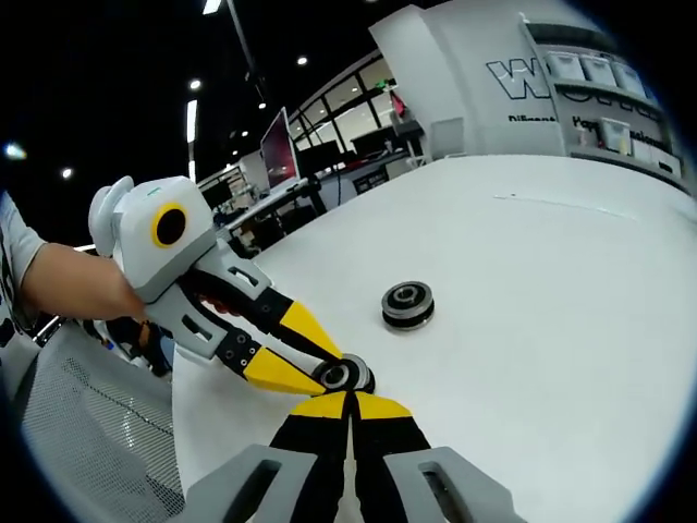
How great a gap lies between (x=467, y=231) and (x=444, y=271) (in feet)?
0.335

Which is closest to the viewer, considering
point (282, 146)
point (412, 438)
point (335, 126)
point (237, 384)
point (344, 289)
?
point (412, 438)

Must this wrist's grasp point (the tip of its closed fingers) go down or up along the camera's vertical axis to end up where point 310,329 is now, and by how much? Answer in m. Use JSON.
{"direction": "up", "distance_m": 0.028}

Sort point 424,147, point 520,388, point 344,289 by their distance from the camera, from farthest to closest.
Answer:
point 424,147, point 344,289, point 520,388

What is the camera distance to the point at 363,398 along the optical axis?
0.304 ft

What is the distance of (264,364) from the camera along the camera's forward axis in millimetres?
123

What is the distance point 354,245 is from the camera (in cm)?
38.6

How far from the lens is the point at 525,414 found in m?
0.083

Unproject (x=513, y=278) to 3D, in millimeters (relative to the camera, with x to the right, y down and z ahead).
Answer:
(152, 1, 177)

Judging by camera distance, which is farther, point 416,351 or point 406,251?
point 406,251

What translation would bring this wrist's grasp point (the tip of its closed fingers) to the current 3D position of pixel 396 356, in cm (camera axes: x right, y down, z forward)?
(3.0, -0.3, 3.6)

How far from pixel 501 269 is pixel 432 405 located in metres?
0.153

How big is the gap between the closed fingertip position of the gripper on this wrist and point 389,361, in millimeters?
43

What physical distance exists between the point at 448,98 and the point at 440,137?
0.450 m

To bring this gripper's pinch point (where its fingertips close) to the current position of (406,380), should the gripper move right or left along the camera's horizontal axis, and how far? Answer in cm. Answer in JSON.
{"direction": "right", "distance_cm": 3.3}

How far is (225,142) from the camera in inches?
136.71

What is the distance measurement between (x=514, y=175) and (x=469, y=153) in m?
1.772

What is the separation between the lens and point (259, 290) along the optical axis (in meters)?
0.147

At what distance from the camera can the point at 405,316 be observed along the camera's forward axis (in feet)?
0.557

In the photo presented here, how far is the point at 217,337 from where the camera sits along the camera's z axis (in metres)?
0.121

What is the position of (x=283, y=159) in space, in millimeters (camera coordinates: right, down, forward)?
(-212, -370, 638)

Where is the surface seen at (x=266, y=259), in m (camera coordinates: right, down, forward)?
(-0.202, -0.041, 0.525)

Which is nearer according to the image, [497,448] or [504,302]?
[497,448]

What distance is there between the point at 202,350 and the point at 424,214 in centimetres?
40.2

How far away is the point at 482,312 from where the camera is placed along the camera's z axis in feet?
0.535

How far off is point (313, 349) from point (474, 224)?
0.927ft

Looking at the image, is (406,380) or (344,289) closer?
(406,380)
